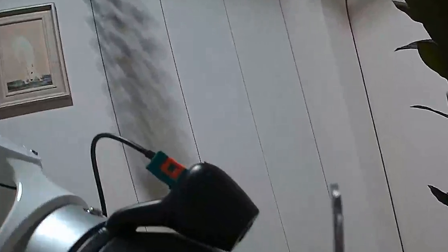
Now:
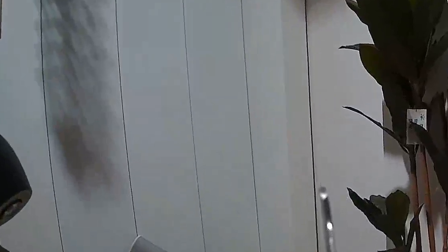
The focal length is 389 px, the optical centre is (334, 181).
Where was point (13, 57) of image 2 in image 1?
[88, 121]
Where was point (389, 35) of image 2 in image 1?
[445, 28]
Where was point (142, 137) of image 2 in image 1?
hidden
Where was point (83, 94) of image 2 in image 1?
[159, 143]
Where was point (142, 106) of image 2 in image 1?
[215, 144]
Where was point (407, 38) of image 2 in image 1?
out of view
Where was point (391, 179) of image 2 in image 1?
out of view
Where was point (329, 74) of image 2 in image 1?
[385, 78]
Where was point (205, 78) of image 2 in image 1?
[267, 106]
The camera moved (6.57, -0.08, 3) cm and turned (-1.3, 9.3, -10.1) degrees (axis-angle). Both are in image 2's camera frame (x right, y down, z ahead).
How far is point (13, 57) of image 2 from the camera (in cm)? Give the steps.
In image 1: (88, 121)
Lens distortion: too large to triangulate
Depth ~ 177.5 cm
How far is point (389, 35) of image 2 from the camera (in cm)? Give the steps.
In image 1: (445, 28)
Lens distortion: too large to triangulate
Depth ~ 127.0 cm
